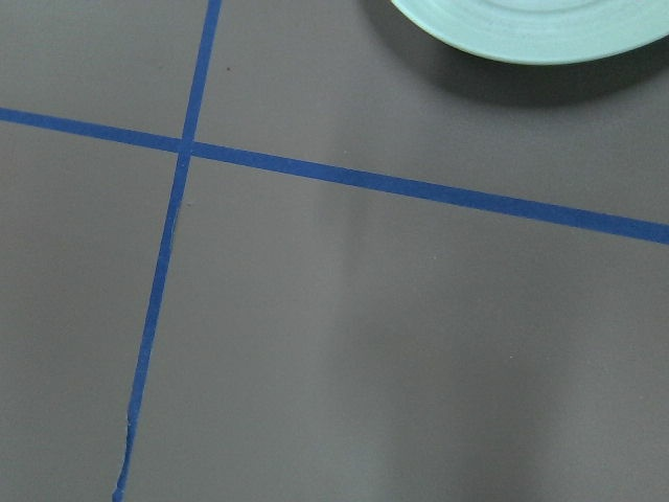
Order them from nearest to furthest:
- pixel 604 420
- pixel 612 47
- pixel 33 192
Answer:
pixel 612 47 → pixel 604 420 → pixel 33 192

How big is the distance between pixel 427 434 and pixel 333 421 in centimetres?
5.9

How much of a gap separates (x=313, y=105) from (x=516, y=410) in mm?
226

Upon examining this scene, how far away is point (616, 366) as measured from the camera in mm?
268

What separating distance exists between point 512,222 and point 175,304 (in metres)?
0.23

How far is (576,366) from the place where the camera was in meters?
0.27

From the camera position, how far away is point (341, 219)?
30.9 centimetres

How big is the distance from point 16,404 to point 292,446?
235mm

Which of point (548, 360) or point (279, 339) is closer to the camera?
point (548, 360)

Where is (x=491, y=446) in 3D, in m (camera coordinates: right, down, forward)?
(0.093, 0.117, 0.286)

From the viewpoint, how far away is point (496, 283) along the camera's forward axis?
28.5 centimetres

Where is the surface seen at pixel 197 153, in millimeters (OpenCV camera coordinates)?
(-96, -67, 337)

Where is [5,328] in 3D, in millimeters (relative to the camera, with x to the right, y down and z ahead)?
(-264, 64, 385)

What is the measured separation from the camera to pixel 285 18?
1.047 ft

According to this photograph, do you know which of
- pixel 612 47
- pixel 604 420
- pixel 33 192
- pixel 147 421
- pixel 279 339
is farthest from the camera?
pixel 33 192

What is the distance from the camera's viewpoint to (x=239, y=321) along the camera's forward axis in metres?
0.33

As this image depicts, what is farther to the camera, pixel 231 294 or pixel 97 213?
pixel 97 213

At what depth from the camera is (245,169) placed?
0.33m

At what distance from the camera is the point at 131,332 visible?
353mm

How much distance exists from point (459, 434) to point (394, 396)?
0.04 m

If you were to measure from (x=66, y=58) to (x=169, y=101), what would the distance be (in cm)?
10.0

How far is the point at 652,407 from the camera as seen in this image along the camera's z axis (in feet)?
0.86
